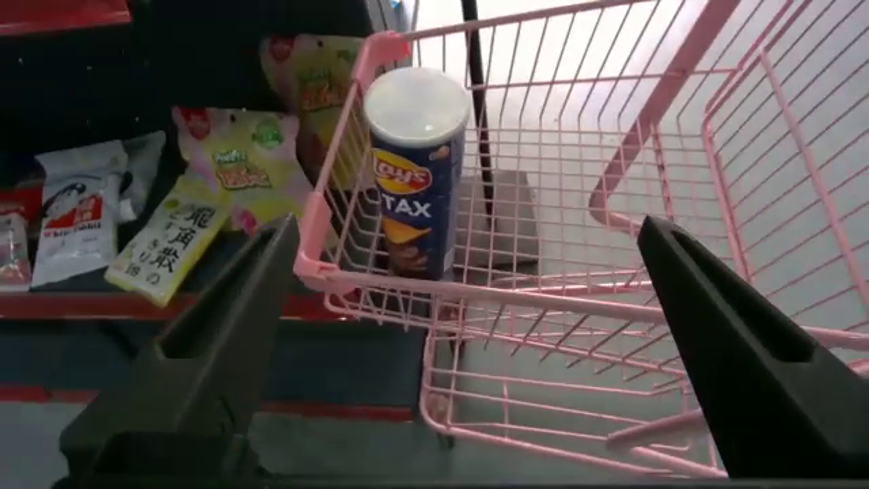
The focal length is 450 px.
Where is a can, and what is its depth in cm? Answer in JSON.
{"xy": [417, 103], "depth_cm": 29.0}
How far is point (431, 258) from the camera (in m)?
0.405
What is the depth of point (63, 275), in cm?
64.3
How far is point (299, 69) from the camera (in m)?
0.563
